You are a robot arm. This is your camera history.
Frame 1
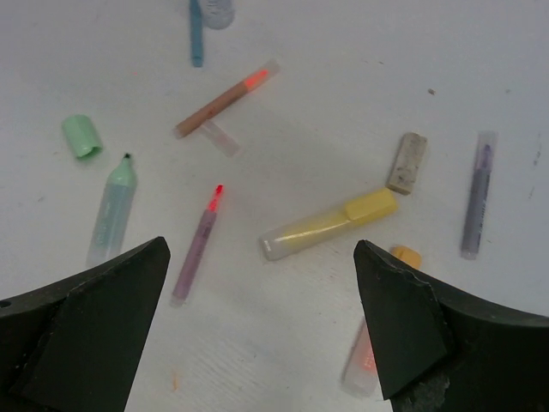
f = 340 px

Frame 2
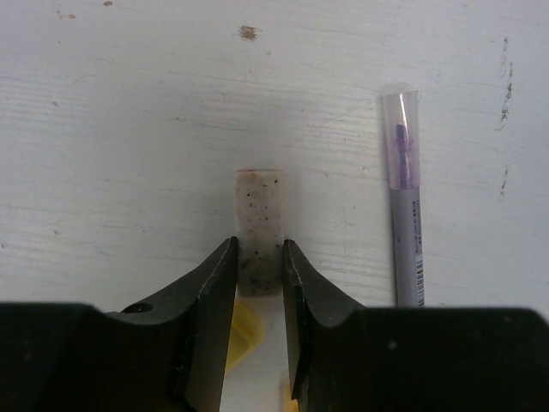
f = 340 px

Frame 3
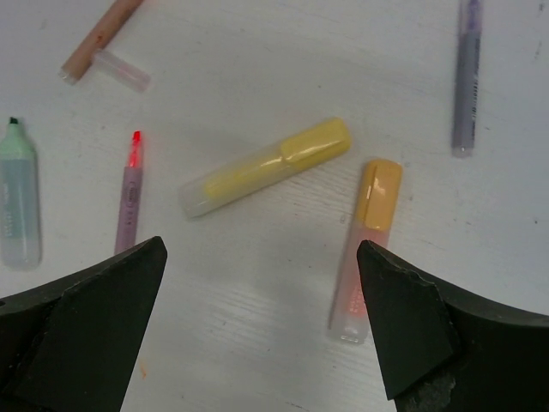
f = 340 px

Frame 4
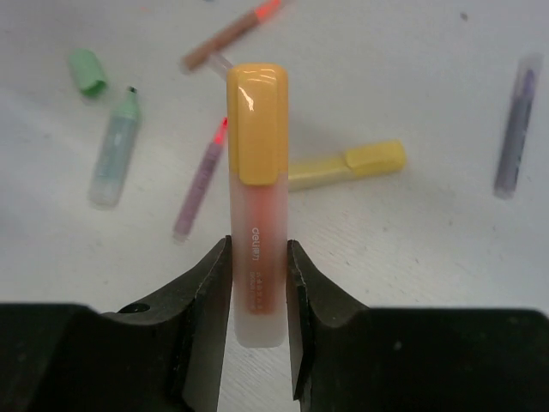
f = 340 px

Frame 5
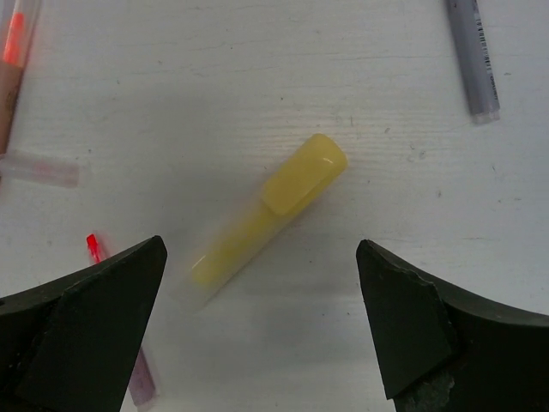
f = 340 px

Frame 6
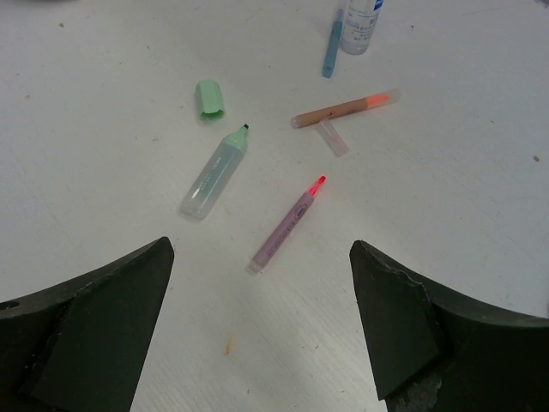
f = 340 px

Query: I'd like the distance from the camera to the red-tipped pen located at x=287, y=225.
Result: 28.3 centimetres
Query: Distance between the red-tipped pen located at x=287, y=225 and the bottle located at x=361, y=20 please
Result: 22.9 centimetres
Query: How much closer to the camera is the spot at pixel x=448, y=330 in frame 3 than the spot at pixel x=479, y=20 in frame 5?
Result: 8.5 centimetres
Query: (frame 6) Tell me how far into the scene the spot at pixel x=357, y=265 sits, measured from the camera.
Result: 14.2 centimetres
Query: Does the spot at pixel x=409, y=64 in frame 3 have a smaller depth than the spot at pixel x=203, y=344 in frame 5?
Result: No
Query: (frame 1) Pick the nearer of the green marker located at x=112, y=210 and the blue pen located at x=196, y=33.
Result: The green marker
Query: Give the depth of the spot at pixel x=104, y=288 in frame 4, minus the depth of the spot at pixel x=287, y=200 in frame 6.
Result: -4.1 centimetres
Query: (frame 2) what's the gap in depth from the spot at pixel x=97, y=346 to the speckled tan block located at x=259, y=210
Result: 9.9 centimetres
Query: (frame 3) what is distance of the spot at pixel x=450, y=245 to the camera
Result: 22.2 centimetres
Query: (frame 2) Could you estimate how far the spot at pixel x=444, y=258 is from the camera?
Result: 15.3 centimetres
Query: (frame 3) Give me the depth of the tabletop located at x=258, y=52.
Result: 23.3 centimetres
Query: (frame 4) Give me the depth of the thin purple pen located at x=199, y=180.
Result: 26.3 centimetres
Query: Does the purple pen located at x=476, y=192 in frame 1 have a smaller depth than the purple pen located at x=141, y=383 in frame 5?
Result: No
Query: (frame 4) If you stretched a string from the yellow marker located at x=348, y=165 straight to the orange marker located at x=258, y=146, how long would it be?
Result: 13.8 centimetres
